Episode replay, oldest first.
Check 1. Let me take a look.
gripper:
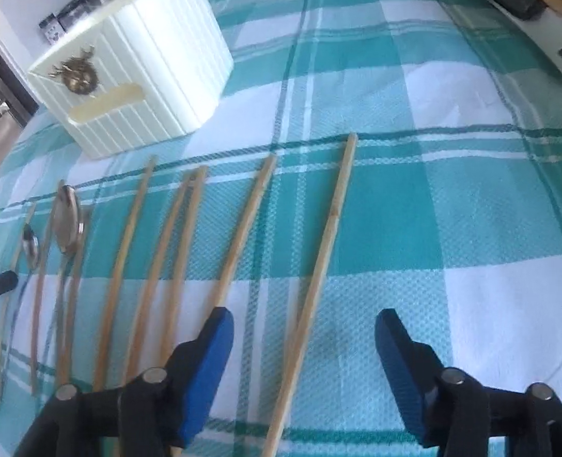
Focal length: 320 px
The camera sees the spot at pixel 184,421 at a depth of 2.4 in.
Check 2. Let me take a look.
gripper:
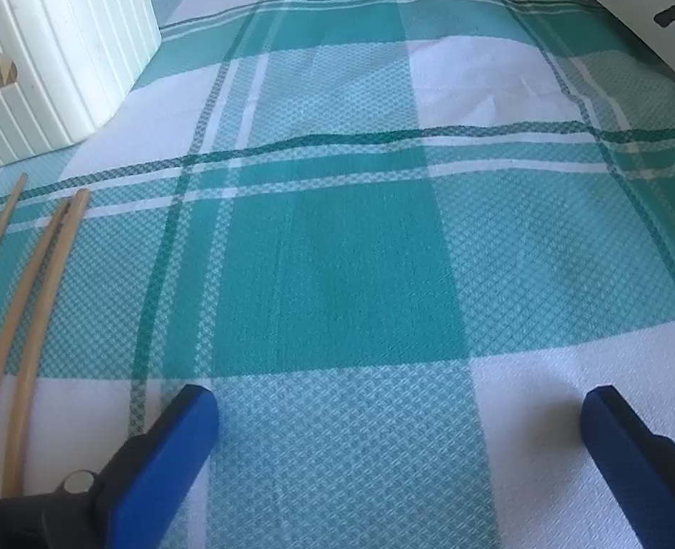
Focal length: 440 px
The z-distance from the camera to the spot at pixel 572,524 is 3.3 in.
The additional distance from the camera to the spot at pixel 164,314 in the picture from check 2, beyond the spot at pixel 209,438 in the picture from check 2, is 1.2 in.
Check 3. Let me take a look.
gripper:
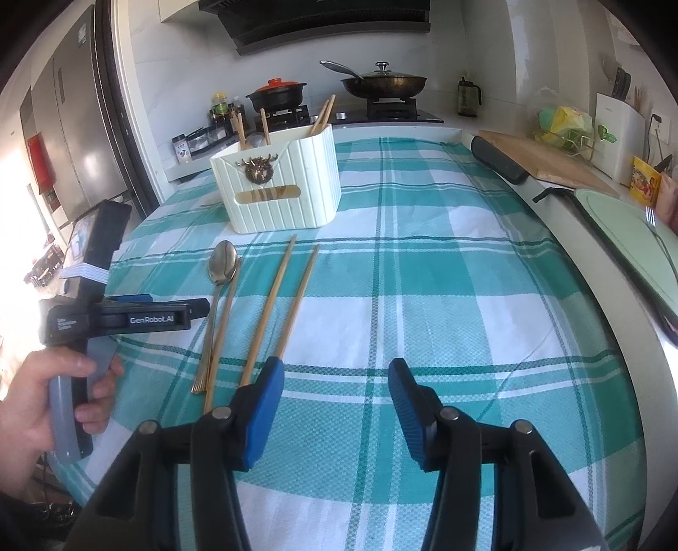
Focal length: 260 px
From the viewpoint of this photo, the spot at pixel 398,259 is 10.8 in away.
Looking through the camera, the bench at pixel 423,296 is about 9.1 in away.
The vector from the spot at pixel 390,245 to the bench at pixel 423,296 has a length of 3.5 in.
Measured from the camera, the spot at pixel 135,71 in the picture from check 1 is 7.7 in away.
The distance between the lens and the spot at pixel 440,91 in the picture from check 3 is 34.5 in.
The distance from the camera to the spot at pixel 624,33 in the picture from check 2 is 8.2 in.
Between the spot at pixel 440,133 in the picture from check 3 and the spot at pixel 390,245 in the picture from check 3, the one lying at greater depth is the spot at pixel 440,133 in the picture from check 3.
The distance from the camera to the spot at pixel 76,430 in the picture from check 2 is 4.5 in.
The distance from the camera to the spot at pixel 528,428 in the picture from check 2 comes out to 4.0 in.
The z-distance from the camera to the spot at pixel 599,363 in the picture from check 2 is 4.2 in.
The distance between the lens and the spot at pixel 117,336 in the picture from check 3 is 9.8 in.
